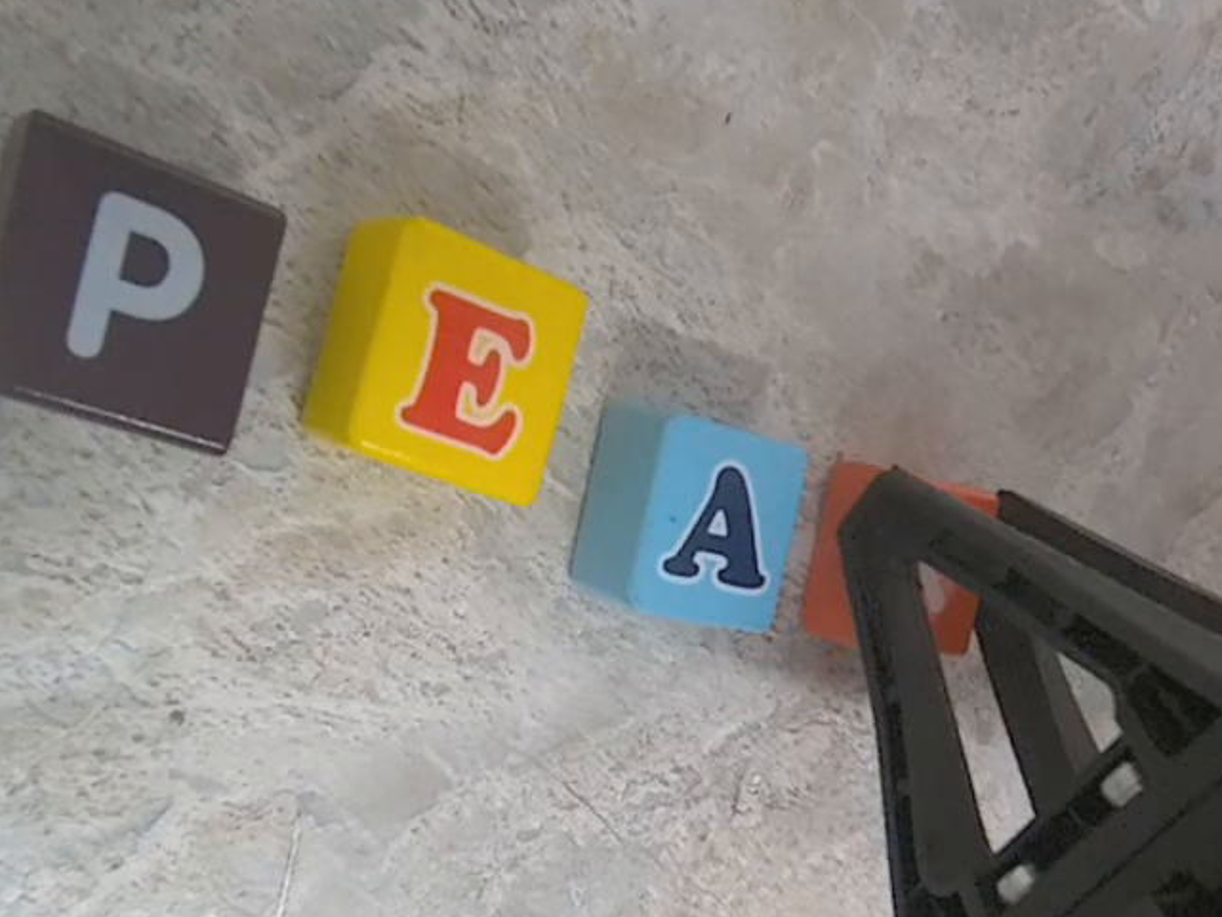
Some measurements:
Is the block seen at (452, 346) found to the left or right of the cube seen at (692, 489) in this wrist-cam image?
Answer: left
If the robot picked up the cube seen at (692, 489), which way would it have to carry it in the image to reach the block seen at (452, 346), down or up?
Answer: up
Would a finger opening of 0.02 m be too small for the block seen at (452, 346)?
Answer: yep
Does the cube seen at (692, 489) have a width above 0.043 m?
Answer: nope
